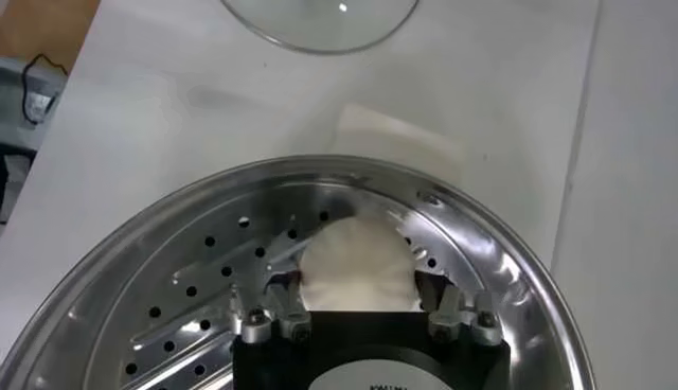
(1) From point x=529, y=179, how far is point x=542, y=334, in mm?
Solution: 303 mm
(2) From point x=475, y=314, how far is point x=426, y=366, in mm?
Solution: 39 mm
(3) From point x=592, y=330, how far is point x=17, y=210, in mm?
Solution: 673 mm
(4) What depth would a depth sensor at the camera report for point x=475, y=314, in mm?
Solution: 157 mm
